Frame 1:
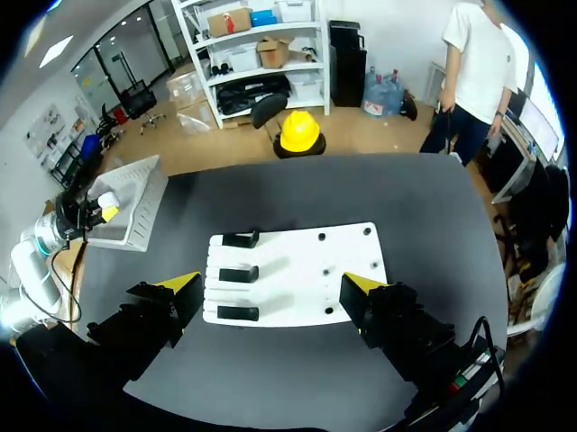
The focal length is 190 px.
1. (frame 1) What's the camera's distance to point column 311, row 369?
The camera is 0.21 m from point column 311, row 369.
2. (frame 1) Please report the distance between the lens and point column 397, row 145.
1.41 m from the camera.
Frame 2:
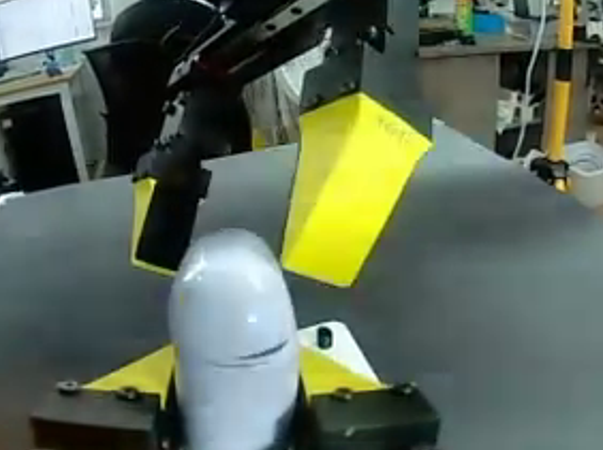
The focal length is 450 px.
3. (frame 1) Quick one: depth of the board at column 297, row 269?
Maybe 0.29 m.
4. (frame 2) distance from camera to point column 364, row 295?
Point column 364, row 295 sits about 0.35 m away.
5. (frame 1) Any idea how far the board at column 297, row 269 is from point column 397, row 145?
Close to 1.68 m.
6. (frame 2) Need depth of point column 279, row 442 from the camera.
It's roughly 0.09 m from the lens.
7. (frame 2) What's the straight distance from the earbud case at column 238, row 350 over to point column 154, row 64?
They're about 1.63 m apart.
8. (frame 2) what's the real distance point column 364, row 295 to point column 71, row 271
Somewhere around 0.27 m.
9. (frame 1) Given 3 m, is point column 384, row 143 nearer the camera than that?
Yes
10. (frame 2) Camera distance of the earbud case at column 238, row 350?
Somewhere near 0.08 m.
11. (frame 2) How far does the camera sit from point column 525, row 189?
Its depth is about 0.49 m.
